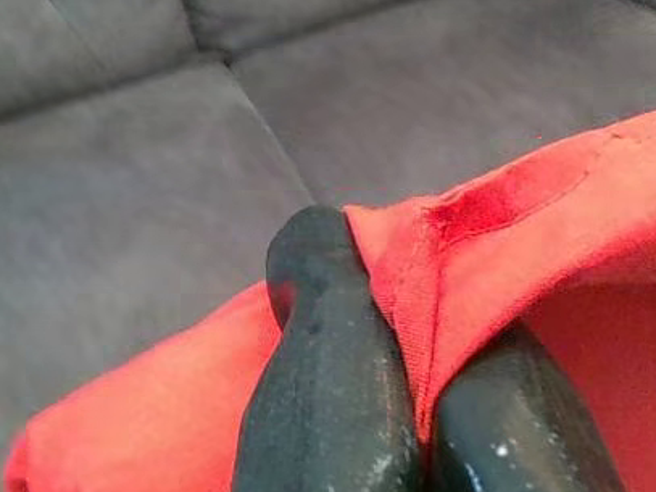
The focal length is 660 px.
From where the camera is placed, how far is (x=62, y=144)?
2.046ft

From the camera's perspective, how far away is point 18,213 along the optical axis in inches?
21.54

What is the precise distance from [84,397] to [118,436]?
0.018 meters

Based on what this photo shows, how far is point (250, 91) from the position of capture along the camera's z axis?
69.7cm

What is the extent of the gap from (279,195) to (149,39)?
0.298 meters

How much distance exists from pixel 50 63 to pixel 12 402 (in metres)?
0.395

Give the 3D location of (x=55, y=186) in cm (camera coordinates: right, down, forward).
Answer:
(-23.6, -5.2, 57.1)

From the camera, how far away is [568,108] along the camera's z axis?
1.895 ft

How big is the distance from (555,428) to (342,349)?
2.0 centimetres

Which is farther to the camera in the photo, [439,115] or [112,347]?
[439,115]

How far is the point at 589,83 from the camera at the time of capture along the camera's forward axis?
1.982 ft

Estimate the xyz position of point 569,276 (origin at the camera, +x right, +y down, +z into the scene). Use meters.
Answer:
(0.023, 0.003, 0.063)

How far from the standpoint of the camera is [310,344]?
2.48 inches

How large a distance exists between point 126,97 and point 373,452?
691 millimetres

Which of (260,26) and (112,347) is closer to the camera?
(112,347)

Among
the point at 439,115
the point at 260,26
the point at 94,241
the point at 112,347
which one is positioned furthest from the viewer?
the point at 260,26

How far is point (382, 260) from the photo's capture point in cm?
7.0

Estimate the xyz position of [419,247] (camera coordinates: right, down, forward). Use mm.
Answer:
(10, 0, 69)

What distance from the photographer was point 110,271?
0.488m

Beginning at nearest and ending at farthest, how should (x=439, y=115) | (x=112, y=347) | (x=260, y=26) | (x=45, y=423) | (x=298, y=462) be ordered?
(x=298, y=462), (x=45, y=423), (x=112, y=347), (x=439, y=115), (x=260, y=26)

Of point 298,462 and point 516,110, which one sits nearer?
point 298,462

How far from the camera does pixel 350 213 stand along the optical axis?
89mm

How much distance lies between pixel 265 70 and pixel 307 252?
67.7 centimetres
